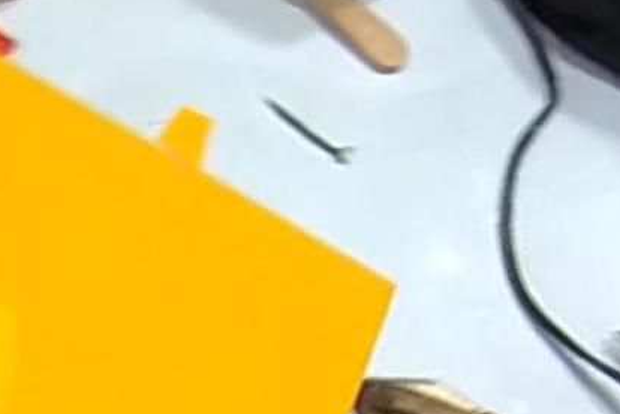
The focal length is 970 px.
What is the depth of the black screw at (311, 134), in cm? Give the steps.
Edge pixels: (263, 101), (352, 154)
Real size ≈ 4.5 cm
Apparent size = sqrt((352 - 263)^2 + (154 - 101)^2) = 104 px
Depth = focal length * real size / apparent size = 970 * 4.5 / 104 = 42.0 cm
